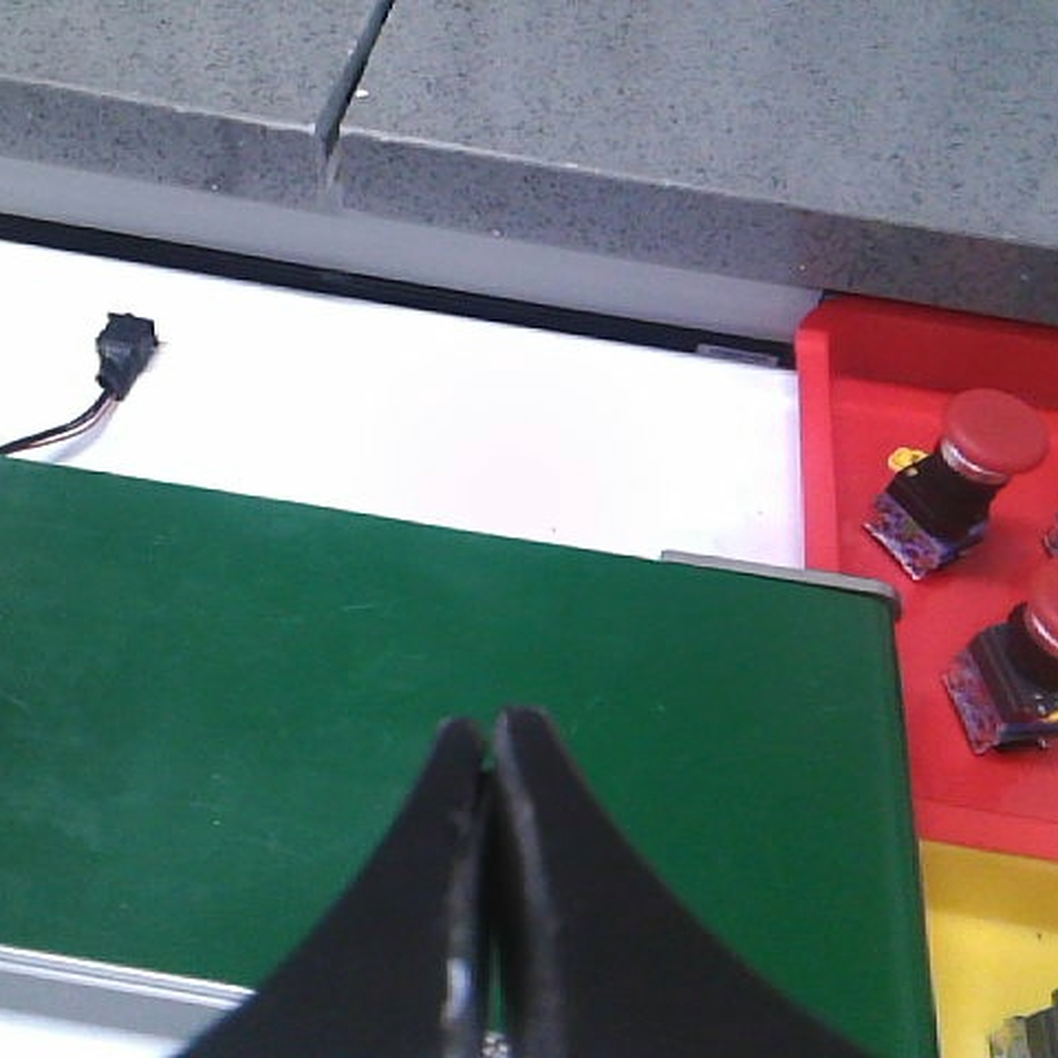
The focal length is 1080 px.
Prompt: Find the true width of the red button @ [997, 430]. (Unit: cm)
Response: Close to 3.6 cm.

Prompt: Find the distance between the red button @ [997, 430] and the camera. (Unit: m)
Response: 0.388 m from the camera.

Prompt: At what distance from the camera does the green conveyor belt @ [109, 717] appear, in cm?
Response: Looks like 30.7 cm.

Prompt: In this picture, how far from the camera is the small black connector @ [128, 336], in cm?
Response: I'd estimate 47.8 cm.

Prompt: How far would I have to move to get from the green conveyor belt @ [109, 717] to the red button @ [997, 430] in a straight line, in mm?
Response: 311 mm

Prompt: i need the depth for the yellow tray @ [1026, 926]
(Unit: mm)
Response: I'd say 356 mm.

